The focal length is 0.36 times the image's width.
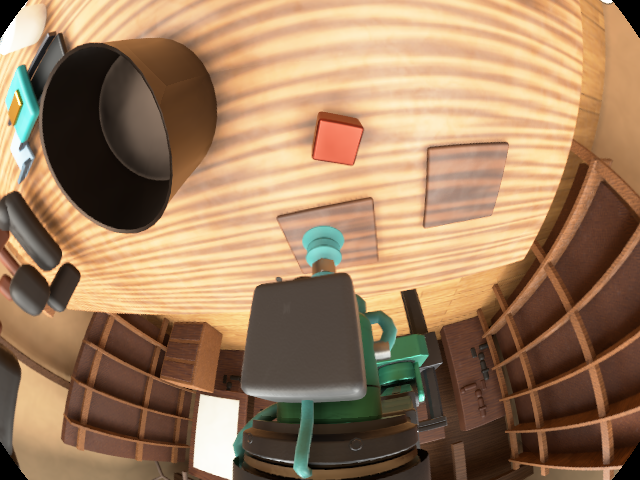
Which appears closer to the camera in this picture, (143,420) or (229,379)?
(143,420)

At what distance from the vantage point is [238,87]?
9.99 inches

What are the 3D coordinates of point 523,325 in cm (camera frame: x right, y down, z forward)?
(249.1, 104.7, 185.6)

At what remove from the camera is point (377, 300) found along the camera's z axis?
2.346 meters

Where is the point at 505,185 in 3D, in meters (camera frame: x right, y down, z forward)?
(0.395, -0.116, 0.363)

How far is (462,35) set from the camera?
18.3 cm

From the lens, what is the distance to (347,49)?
22.2 centimetres

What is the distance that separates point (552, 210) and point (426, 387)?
2216mm

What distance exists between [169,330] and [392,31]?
4.503m

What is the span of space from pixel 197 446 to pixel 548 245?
4952 millimetres

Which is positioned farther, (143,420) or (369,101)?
(143,420)

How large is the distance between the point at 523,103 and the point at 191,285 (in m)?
0.906

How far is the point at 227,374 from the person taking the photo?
3.287m

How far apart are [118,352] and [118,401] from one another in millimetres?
666

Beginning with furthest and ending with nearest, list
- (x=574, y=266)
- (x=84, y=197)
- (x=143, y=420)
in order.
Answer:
(x=143, y=420) > (x=574, y=266) > (x=84, y=197)

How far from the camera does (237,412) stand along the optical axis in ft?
7.653

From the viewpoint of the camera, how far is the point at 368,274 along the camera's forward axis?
557 millimetres

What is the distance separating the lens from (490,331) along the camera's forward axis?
238.0 centimetres

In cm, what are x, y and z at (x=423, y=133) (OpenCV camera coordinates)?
(16.3, -16.7, 30.6)

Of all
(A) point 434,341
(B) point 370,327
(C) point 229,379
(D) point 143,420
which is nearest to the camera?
(B) point 370,327

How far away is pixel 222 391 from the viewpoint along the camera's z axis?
2.595m

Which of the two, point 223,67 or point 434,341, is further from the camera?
point 434,341

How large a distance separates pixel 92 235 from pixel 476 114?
96.8 centimetres
